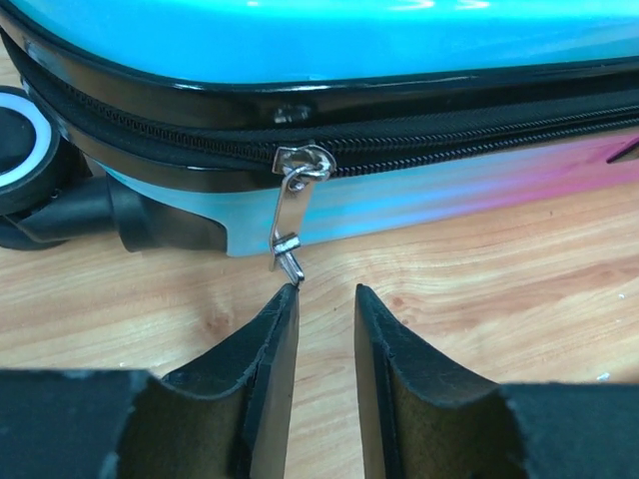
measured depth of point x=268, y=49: 8.5 centimetres
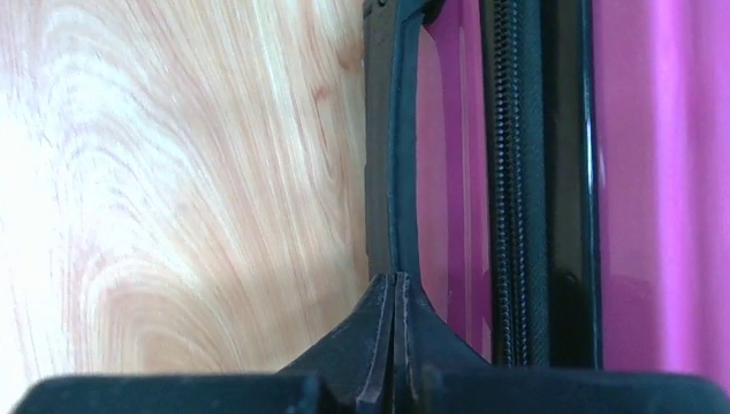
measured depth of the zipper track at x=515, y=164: 14.6 centimetres
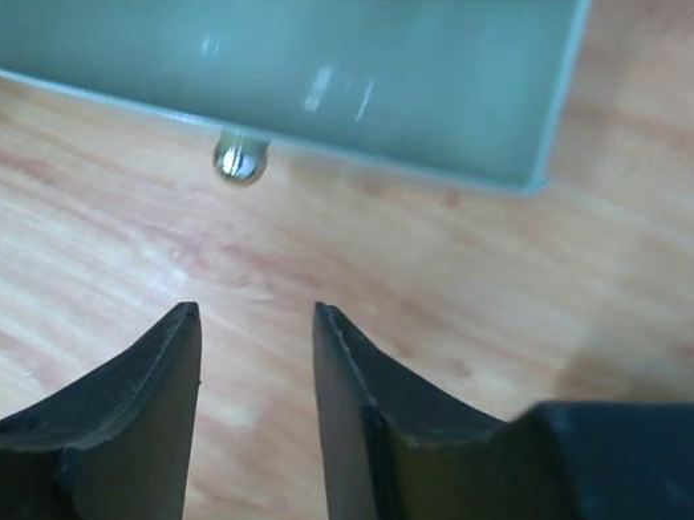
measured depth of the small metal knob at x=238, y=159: 22.7 centimetres
